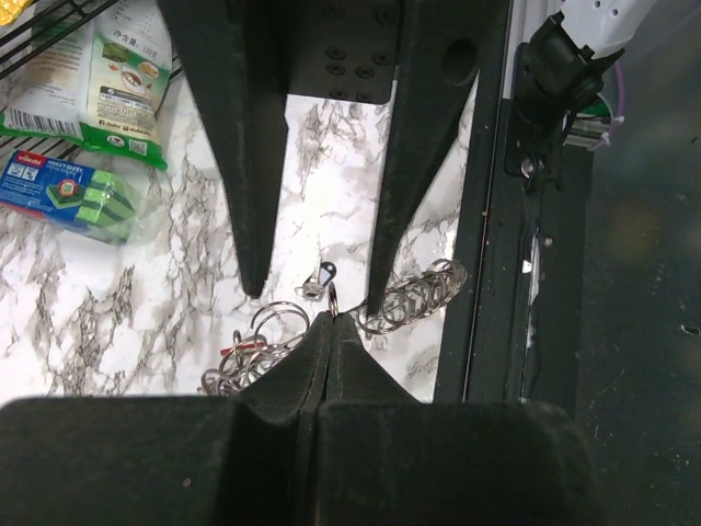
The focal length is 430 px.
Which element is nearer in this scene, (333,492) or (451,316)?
(333,492)

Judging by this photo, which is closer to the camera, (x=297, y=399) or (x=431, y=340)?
(x=297, y=399)

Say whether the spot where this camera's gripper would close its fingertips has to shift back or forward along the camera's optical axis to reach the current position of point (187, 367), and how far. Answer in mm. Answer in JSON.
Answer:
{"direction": "forward", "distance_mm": 337}

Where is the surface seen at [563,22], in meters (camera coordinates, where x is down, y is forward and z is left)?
(-0.248, 0.429, -0.213)

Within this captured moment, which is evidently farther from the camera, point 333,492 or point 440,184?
point 440,184

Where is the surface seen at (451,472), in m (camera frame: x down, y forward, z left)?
(0.014, 0.030, -0.007)

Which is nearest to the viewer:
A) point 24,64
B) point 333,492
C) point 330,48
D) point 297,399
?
point 333,492

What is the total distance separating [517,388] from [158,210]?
0.479m

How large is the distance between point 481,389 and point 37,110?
0.581 m

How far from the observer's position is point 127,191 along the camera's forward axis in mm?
469

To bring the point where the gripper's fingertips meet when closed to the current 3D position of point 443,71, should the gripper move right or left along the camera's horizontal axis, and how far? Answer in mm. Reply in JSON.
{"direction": "right", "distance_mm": 27}

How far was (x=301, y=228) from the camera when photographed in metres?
0.529

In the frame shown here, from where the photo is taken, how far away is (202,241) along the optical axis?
52.0cm

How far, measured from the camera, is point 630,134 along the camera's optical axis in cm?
57.2

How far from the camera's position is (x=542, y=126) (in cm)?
55.3

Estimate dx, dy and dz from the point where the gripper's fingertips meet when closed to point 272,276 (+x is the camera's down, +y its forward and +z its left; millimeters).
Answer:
(-9, 365, 91)

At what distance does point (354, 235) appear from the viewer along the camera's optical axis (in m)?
0.529

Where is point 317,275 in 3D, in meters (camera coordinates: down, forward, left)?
(0.009, 0.515, 0.044)

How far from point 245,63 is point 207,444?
94 millimetres

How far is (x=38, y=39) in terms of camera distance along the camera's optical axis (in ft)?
1.404

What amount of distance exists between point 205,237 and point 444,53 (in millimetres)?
472

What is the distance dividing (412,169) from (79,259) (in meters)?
0.527

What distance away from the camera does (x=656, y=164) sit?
1.844 ft

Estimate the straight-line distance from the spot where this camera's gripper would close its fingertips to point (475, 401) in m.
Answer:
0.394

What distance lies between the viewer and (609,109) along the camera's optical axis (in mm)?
574

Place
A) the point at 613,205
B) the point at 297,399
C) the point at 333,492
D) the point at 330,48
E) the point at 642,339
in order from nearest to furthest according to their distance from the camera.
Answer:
the point at 333,492 → the point at 297,399 → the point at 330,48 → the point at 642,339 → the point at 613,205

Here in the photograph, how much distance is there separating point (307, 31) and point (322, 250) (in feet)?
1.300
